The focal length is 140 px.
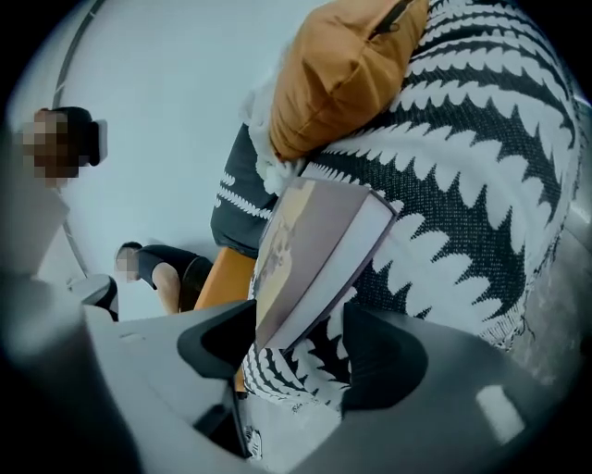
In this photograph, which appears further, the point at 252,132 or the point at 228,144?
the point at 228,144

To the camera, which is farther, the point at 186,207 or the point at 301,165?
the point at 186,207

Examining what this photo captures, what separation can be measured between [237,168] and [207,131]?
0.746 feet

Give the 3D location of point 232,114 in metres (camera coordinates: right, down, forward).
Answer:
(-0.264, -0.473, 0.425)

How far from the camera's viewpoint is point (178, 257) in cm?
53.8

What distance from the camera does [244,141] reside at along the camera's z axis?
0.438 meters

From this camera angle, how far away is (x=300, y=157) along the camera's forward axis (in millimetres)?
332

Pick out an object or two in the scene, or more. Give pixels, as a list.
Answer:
- book (318,247)

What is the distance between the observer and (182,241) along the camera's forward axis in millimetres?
695

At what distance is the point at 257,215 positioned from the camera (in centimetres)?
55.4

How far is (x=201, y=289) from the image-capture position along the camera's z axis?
508mm

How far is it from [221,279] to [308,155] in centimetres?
48.0

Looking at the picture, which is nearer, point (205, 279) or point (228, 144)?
point (228, 144)

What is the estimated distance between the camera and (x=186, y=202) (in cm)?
58.6

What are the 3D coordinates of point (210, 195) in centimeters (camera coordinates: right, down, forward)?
(-42.2, -18.3, 59.0)

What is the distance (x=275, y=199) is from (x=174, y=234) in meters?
0.668

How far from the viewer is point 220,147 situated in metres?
0.488

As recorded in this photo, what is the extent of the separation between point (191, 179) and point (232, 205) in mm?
262
